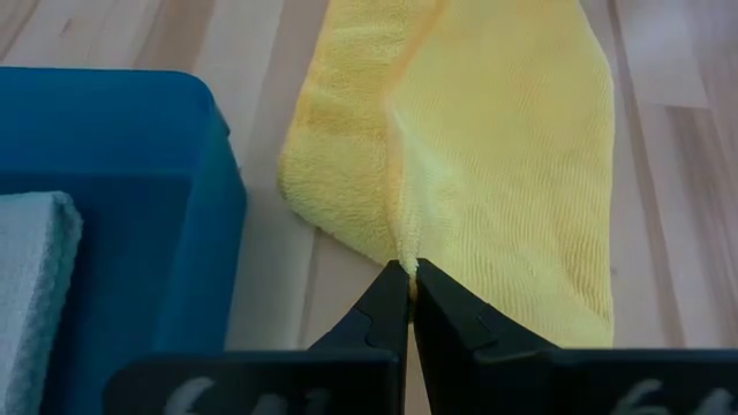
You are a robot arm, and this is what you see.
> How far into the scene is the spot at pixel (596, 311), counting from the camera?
The spot at pixel (596, 311) is at a depth of 0.162 meters.
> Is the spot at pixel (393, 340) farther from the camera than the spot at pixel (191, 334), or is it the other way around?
From the camera's viewpoint, the farther of the spot at pixel (393, 340) and the spot at pixel (191, 334) is the spot at pixel (191, 334).
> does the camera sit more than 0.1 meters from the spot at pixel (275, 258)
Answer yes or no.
Yes.
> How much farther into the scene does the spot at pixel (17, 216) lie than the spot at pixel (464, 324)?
Along the optical axis, the spot at pixel (17, 216) is offset behind the spot at pixel (464, 324) by 0.097 meters.
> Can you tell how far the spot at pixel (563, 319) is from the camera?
The camera is separated from the spot at pixel (563, 319) by 0.157 meters.
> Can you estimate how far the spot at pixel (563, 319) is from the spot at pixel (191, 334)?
Measured in 3D, the distance from the spot at pixel (191, 334) to the spot at pixel (563, 319) is 0.146 meters.
